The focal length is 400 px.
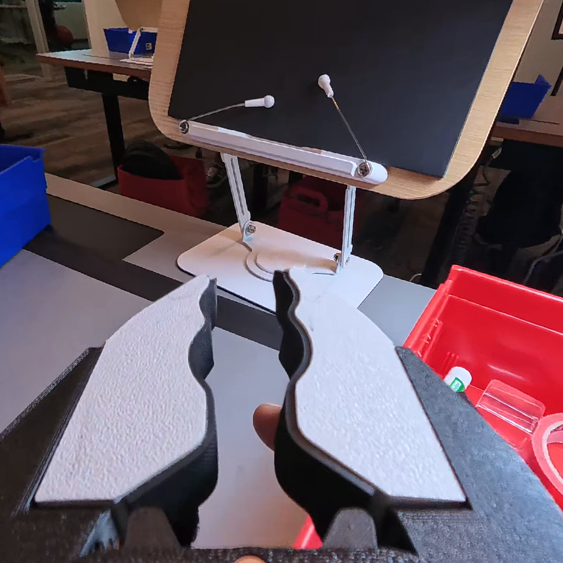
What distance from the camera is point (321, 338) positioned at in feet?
0.32

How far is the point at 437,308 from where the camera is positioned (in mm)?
300

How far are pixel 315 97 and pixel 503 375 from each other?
0.950 feet

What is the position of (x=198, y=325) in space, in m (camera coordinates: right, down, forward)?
(-0.022, 0.012, 0.099)

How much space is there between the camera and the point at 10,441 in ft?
0.22

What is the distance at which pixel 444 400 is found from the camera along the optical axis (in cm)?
8.2

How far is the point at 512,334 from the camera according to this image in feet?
1.09

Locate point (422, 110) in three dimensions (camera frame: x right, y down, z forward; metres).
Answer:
(0.108, -0.132, 0.331)

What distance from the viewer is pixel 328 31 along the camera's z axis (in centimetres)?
35.6

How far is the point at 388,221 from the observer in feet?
7.79

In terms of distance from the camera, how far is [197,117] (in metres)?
0.39

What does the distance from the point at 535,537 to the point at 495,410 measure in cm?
27.9

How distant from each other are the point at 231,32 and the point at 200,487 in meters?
0.42

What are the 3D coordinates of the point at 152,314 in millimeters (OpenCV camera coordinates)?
(-35, 9, 103)

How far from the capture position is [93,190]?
0.66 m
